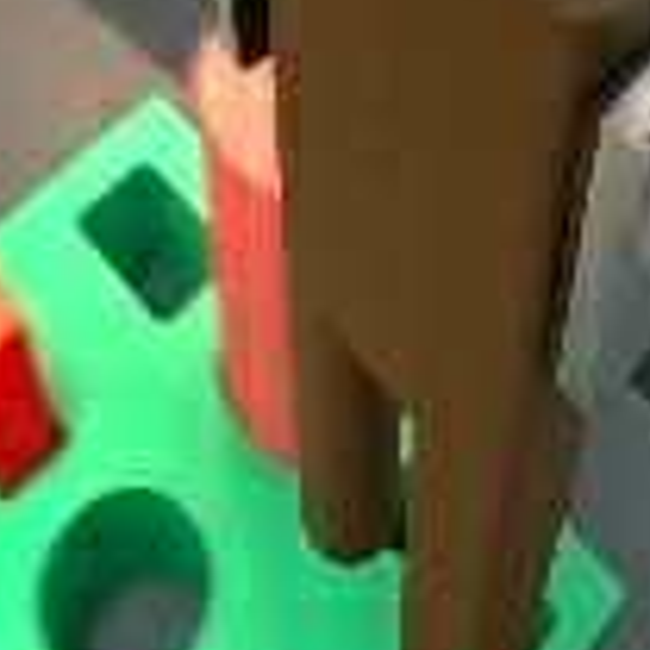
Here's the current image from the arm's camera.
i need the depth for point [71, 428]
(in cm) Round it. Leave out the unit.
33
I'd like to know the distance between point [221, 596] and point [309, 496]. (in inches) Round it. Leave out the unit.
3
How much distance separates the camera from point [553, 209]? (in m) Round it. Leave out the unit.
0.12
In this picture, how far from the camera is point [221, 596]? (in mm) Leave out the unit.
301
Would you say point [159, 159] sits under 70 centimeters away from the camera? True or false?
true
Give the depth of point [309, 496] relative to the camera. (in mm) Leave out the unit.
224
